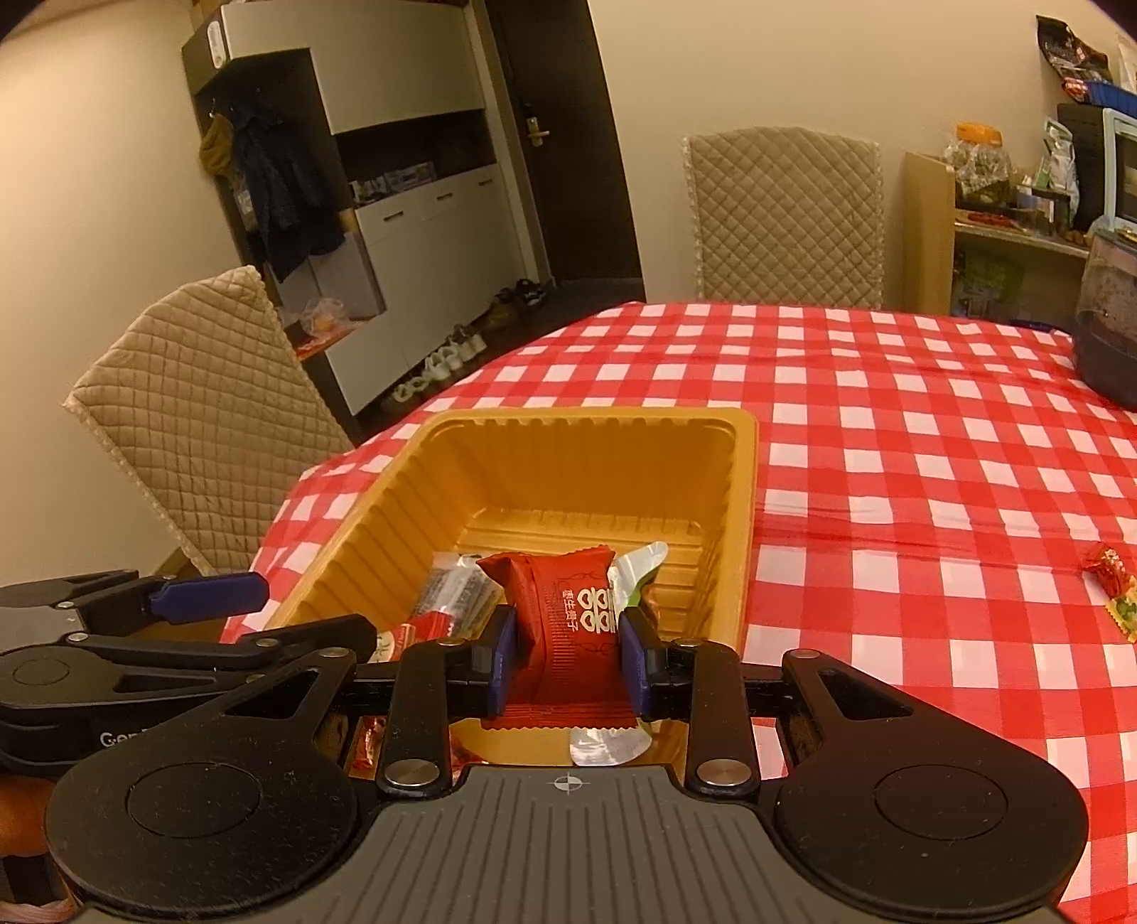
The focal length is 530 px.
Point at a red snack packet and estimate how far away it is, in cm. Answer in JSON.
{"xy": [570, 681], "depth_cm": 12.9}
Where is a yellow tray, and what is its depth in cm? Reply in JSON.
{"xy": [551, 482], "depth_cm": 34.9}
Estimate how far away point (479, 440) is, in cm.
35.3
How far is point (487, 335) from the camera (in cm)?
279.8
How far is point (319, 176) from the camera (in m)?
1.775
